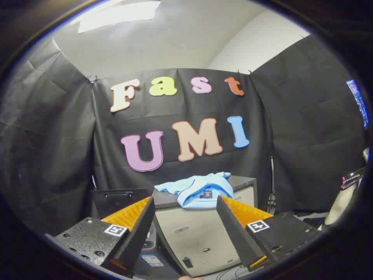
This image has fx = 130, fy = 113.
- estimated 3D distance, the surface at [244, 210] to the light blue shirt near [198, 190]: 24.8 centimetres.
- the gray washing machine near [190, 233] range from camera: 30.5 centimetres.
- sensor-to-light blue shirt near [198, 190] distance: 32.7 centimetres.
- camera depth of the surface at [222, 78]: 110.7 centimetres.
